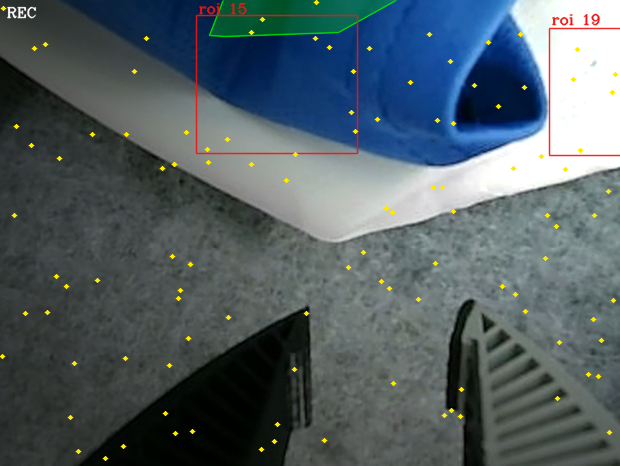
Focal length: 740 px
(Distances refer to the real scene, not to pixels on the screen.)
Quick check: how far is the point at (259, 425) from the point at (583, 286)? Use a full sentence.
The distance from the point at (259, 425) to the point at (583, 286) is 67 millimeters.
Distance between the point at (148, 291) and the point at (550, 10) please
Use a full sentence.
The estimated distance from the point at (550, 10) to the point at (148, 291) is 83 millimeters.
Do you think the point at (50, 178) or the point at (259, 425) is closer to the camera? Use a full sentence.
Of the point at (50, 178) and the point at (259, 425), the lower depth value goes to the point at (259, 425).
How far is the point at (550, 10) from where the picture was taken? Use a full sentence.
The point at (550, 10) is at a depth of 114 millimeters.
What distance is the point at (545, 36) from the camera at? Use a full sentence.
Relative to the camera, the point at (545, 36) sits at a depth of 115 millimeters.
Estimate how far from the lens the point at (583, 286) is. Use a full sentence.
The point at (583, 286) is at a depth of 135 millimeters.
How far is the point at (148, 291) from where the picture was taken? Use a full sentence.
From the viewpoint of this photo, the point at (148, 291) is 136 millimeters away.
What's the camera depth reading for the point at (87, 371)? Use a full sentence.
The point at (87, 371) appears at a camera distance of 141 millimeters.
